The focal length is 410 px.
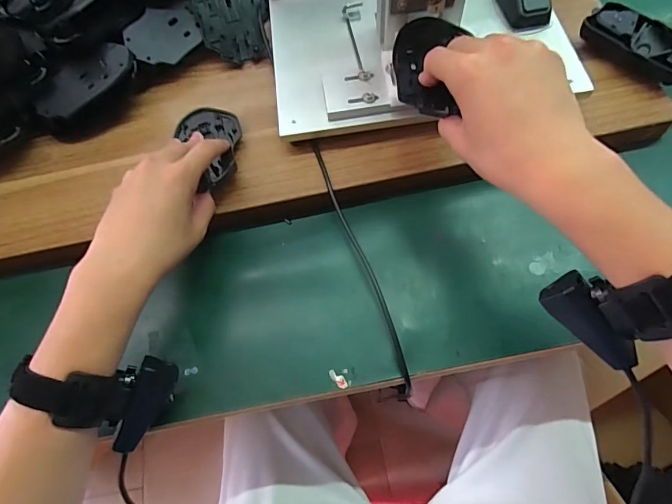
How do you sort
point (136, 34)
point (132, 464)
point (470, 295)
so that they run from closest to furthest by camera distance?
point (470, 295)
point (136, 34)
point (132, 464)

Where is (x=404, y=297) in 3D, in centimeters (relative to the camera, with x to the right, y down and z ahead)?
(6.2, 4.2, 36.9)

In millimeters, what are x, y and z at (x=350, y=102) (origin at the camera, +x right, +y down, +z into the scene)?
(13, -142, 397)

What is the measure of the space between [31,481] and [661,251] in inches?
15.89

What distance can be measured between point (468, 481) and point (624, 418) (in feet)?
2.412

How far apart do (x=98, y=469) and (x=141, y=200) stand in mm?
888

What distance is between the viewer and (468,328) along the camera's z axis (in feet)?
1.175

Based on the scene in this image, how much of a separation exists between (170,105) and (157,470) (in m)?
0.904

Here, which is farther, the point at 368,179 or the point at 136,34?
the point at 136,34

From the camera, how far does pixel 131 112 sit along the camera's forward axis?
0.454 metres

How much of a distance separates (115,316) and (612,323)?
0.342m

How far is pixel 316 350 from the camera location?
357 mm

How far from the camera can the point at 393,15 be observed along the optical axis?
1.245 ft

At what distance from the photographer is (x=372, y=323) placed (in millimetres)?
365

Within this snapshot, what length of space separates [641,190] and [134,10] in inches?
20.28

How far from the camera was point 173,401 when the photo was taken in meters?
0.344

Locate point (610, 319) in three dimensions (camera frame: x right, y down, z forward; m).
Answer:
(0.181, 0.045, 0.271)

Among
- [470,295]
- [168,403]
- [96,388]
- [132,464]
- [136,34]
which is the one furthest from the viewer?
[132,464]

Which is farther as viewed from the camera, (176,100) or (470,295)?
(176,100)

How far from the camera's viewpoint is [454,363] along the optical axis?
1.140 feet

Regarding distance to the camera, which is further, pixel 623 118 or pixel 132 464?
pixel 132 464

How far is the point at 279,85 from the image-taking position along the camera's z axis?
1.403 ft

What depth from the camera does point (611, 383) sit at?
661 mm
